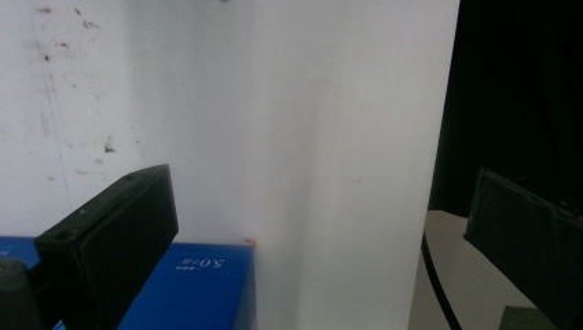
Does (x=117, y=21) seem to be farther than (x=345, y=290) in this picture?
No

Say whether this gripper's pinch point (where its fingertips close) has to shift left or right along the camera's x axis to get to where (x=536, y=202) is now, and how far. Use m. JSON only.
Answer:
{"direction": "right", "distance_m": 0.047}

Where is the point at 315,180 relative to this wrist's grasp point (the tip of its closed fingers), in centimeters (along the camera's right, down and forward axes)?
(0.9, 0.6, 12.2)

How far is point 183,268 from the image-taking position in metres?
0.22

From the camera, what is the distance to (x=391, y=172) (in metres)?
0.23

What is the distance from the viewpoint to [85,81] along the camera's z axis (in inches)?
8.61

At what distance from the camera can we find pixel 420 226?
24.2 centimetres

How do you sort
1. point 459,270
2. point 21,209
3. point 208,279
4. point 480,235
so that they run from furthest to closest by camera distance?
1. point 459,270
2. point 21,209
3. point 208,279
4. point 480,235

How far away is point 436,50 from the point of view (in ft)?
0.68

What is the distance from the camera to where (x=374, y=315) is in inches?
10.45

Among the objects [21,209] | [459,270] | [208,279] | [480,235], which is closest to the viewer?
[480,235]

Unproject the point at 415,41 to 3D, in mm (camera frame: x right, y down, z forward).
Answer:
(88, -86, 206)

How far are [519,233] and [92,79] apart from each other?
0.26 m

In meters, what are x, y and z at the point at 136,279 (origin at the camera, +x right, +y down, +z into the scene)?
(-0.038, 0.028, 0.073)

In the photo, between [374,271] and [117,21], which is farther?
[374,271]

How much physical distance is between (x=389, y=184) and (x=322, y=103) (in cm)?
8.3

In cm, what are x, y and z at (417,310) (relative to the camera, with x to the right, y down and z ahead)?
(43.0, 49.2, 99.9)

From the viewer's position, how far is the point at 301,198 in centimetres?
23.9

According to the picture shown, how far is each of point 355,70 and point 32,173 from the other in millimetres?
267

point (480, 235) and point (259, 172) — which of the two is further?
point (259, 172)

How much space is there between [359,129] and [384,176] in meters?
0.04

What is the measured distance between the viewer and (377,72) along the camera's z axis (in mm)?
212

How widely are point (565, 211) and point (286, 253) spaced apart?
209 mm

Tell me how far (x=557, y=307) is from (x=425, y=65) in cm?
18.0

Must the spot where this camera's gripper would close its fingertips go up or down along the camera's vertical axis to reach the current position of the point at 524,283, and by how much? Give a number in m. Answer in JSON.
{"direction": "down", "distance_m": 0.023}

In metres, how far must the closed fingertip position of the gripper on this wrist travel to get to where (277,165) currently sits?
0.12

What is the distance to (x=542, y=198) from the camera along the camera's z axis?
0.226ft
